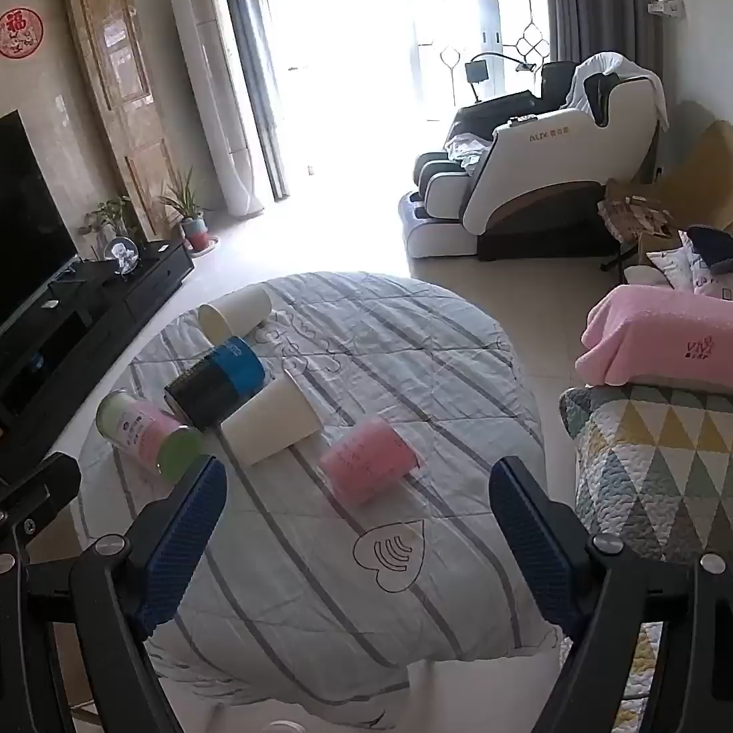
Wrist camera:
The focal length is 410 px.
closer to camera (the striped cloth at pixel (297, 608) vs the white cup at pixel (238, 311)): the striped cloth
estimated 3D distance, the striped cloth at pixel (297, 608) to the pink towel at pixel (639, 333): 79 cm
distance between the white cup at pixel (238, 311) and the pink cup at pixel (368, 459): 29 cm
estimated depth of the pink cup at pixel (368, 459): 34 cm
